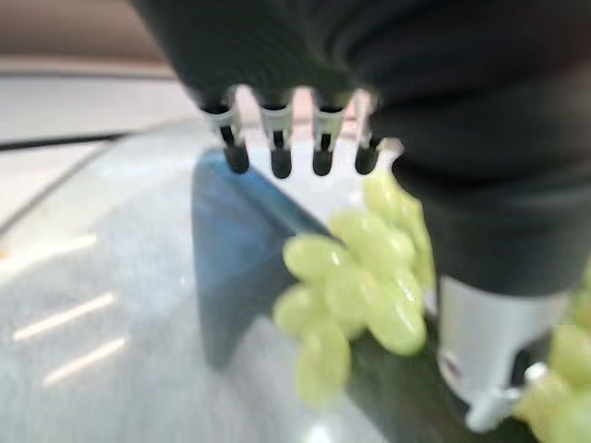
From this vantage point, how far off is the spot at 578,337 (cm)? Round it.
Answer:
10 cm
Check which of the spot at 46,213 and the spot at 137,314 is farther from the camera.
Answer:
the spot at 46,213
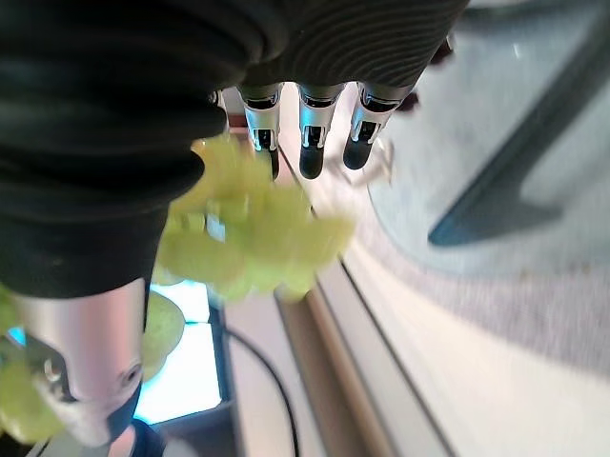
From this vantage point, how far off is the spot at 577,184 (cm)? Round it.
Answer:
44 cm
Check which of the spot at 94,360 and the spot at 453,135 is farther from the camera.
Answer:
the spot at 453,135
